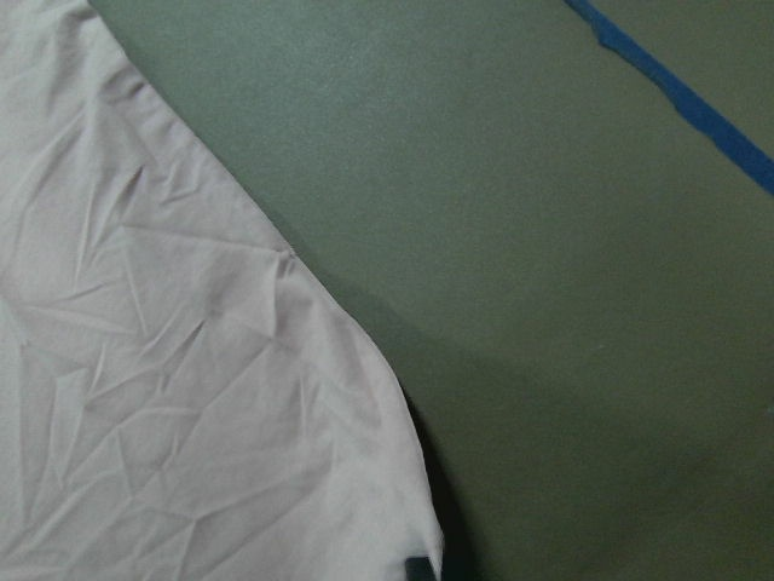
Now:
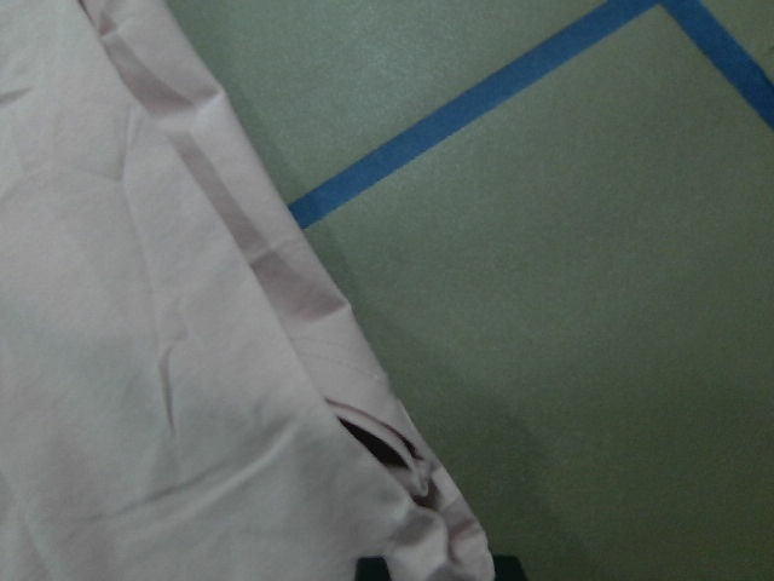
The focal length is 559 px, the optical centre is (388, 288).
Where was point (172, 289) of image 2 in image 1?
out of view
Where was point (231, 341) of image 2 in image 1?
out of view
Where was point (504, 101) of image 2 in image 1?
out of view
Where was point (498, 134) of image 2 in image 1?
out of view
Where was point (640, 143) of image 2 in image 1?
out of view
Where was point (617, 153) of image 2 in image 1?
out of view
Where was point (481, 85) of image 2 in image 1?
out of view
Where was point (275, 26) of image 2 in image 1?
out of view
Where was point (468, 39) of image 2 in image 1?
out of view
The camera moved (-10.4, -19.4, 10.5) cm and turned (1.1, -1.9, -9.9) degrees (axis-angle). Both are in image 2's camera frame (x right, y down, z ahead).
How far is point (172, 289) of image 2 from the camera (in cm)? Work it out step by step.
In image 1: out of view, so can't triangulate
Depth by eye ≈ 17.8 cm
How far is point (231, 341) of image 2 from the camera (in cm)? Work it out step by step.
In image 1: out of view, so can't triangulate
Depth by eye ≈ 17.1 cm
